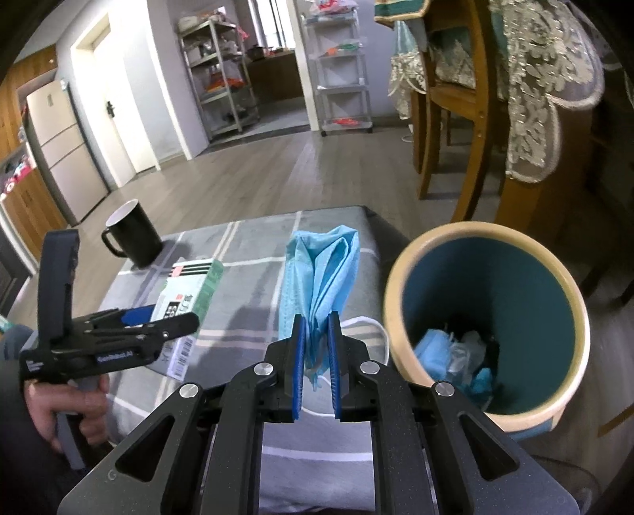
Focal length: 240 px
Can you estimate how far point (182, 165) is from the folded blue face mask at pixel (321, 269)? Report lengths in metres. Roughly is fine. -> 2.16
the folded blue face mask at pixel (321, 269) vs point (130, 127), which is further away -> point (130, 127)
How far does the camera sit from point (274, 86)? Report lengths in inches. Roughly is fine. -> 108
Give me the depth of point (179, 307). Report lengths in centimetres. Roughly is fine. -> 20
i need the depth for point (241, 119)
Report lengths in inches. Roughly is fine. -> 83
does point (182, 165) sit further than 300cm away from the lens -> no
